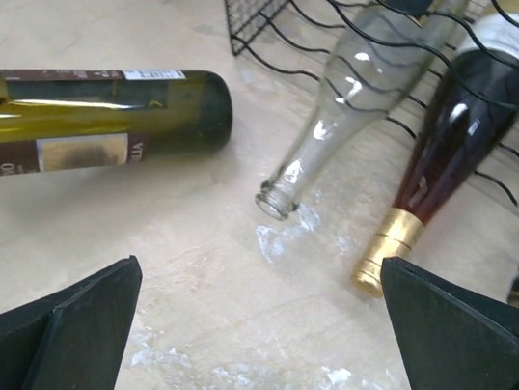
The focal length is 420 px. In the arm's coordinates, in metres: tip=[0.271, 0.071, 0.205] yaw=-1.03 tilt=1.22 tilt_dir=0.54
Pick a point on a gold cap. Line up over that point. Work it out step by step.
Gold cap: pixel (399, 230)
Where the gripper would land: (262, 331)
Error right in the image: about 0.101 m
Error up in the image: about 0.063 m
Image right, in the arm's axes = (cos(yaw), sin(yaw)) = (cos(-1.03), sin(-1.03)) = (0.515, -0.857)
Image up, in the arm's axes = (-sin(yaw), cos(yaw)) = (0.857, 0.515)
Move = error right * image right + error up * image up = 0.101 * (0.515, -0.857) + 0.063 * (0.857, 0.515) = (0.106, -0.054) m
New position = tip + move = (0.271, 0.071) + (0.106, -0.054) = (0.377, 0.017) m
Distance to move = sqrt(0.106^2 + (-0.054)^2) = 0.119 m
Lined up to begin with (within 0.02 m)? 0.119 >= 0.02, so no
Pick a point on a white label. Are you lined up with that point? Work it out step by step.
White label: pixel (499, 35)
Where the gripper would land: (262, 331)
Error right in the image: about 0.202 m
Error up in the image: about 0.222 m
Image right, in the arm's axes = (cos(yaw), sin(yaw)) = (cos(-1.03), sin(-1.03)) = (0.515, -0.857)
Image up, in the arm's axes = (-sin(yaw), cos(yaw)) = (0.857, 0.515)
Move = error right * image right + error up * image up = 0.202 * (0.515, -0.857) + 0.222 * (0.857, 0.515) = (0.294, -0.059) m
New position = tip + move = (0.271, 0.071) + (0.294, -0.059) = (0.565, 0.012) m
Distance to move = sqrt(0.294^2 + (-0.059)^2) = 0.300 m
Lined up (within 0.02 m)? 0.300 >= 0.02, so no
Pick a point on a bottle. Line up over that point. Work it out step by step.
Bottle: pixel (465, 126)
Where the gripper would land: (262, 331)
Error right in the image: about 0.161 m
Error up in the image: about 0.141 m
Image right, in the arm's axes = (cos(yaw), sin(yaw)) = (cos(-1.03), sin(-1.03)) = (0.515, -0.857)
Image up, in the arm's axes = (-sin(yaw), cos(yaw)) = (0.857, 0.515)
Move = error right * image right + error up * image up = 0.161 * (0.515, -0.857) + 0.141 * (0.857, 0.515) = (0.204, -0.065) m
New position = tip + move = (0.271, 0.071) + (0.204, -0.065) = (0.475, 0.006) m
Distance to move = sqrt(0.204^2 + (-0.065)^2) = 0.214 m
Lined up to begin with (within 0.02 m)? 0.214 >= 0.02, so no
